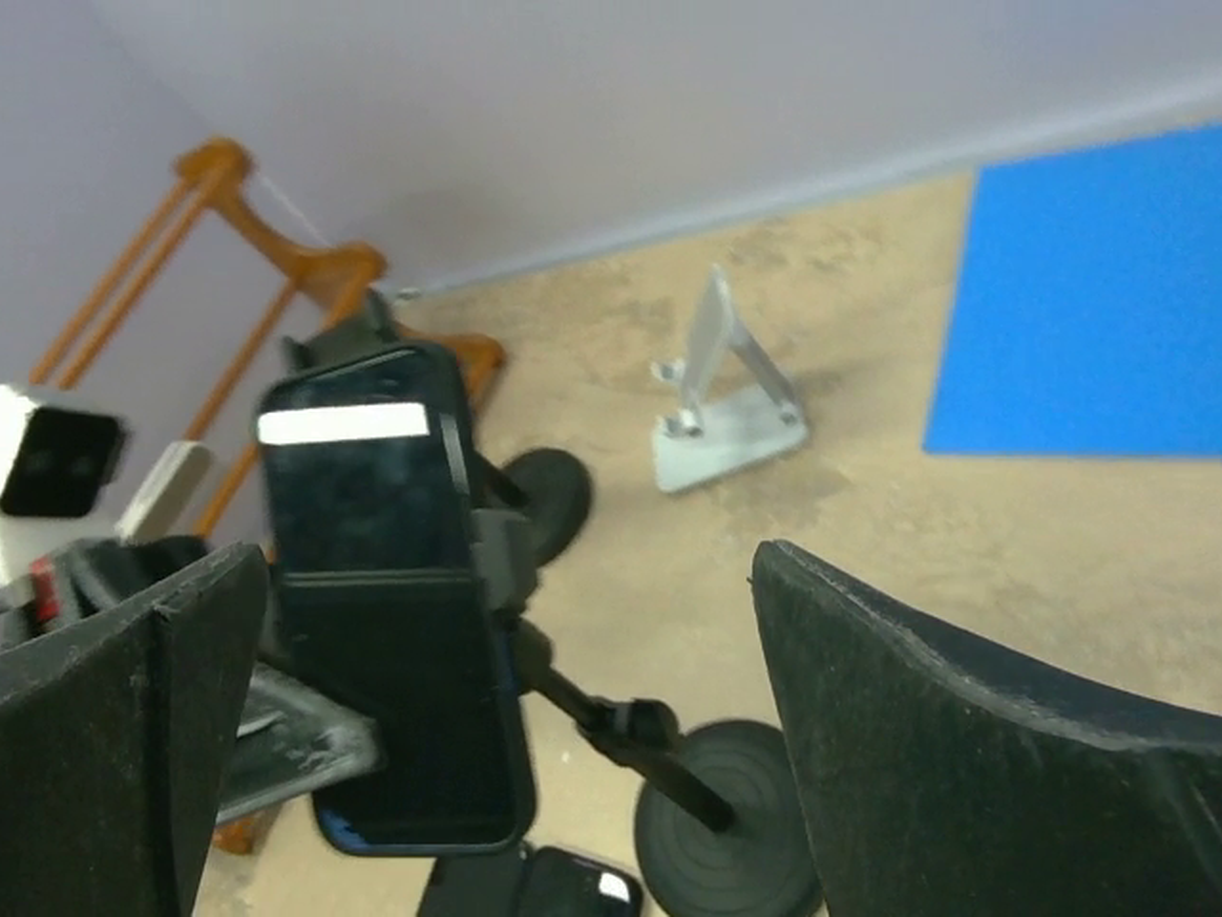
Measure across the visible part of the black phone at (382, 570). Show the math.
Actual size: about 14.8 cm
Endpoints: (347, 364), (431, 855)
Size in pixels = sqrt((431 - 347)^2 + (855 - 364)^2) = 498 px
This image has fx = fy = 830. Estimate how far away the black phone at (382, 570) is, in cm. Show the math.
Distance = focal length * actual size / size in pixels = 830 * 14.8 / 498 = 24.7 cm
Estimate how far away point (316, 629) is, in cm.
25.5
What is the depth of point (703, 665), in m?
0.50
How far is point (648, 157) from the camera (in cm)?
72.3
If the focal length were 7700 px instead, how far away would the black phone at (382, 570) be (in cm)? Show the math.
Distance = focal length * actual size / size in pixels = 7700 * 14.8 / 498 = 228.8 cm
